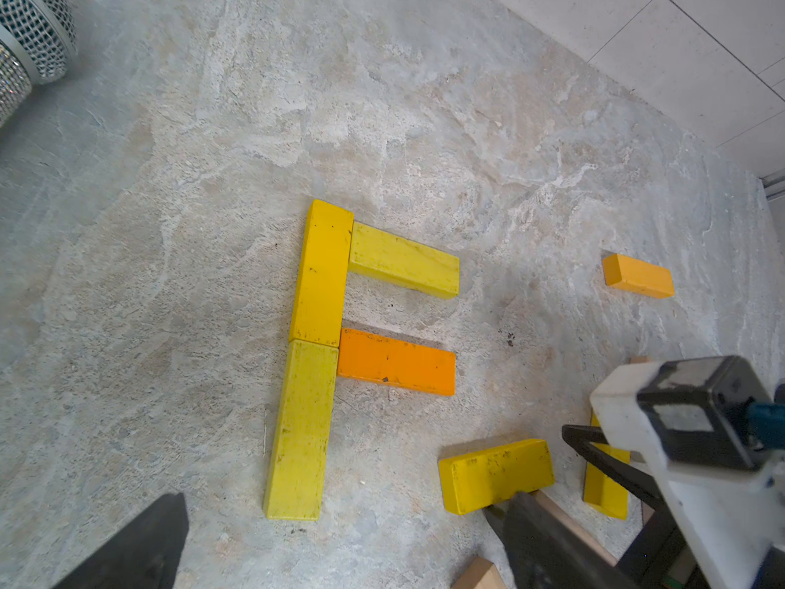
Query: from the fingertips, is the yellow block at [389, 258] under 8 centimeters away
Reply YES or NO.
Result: NO
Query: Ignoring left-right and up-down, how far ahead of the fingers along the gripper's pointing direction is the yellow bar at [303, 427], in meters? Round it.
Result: 0.07 meters
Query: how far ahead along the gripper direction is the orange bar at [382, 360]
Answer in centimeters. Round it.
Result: 11 centimeters
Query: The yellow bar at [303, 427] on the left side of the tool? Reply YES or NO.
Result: YES
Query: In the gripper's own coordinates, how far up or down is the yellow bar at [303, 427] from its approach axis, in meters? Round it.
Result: down: 0.04 meters
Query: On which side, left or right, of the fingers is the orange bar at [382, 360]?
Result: right
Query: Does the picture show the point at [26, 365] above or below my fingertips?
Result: above
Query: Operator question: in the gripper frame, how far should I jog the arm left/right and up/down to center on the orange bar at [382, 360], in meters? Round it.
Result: right: 0.02 meters, then down: 0.03 meters
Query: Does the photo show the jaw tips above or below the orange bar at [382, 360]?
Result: below
